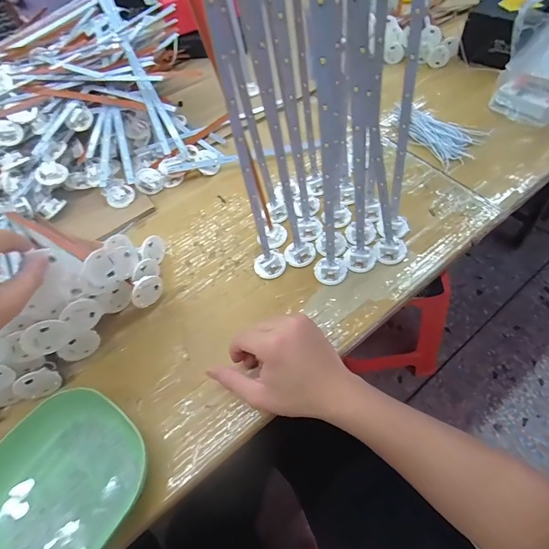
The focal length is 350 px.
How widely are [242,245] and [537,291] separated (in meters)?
1.16

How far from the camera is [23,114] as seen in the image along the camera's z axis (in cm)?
53.1

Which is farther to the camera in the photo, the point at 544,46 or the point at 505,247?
the point at 505,247

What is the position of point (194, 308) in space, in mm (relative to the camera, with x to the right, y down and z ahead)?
(-93, 38, 436)

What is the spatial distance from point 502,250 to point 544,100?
0.90 meters

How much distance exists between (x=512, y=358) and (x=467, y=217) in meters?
0.87

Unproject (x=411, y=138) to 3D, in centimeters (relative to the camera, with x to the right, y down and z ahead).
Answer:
(21.8, -21.7, 52.8)

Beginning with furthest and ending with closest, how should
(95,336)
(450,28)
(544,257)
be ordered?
(544,257) > (450,28) > (95,336)

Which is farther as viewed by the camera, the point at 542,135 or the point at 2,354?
the point at 542,135

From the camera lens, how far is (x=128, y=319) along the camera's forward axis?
1.468 feet

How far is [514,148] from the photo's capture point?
0.51m

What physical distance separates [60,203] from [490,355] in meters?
1.18

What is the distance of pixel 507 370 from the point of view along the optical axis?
104.3 cm

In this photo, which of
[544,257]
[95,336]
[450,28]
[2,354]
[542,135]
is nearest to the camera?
[2,354]

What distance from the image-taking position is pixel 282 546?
0.58 m

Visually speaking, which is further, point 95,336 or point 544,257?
point 544,257

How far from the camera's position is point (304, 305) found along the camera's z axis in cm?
41.1

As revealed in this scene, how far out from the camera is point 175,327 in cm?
42.7

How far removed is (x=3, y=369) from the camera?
1.227 ft

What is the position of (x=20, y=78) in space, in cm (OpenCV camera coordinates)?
(-36.7, -28.7, 53.7)

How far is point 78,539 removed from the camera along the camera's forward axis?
12.78 inches

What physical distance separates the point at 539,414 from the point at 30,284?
48.37 inches

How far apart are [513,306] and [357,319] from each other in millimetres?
1040
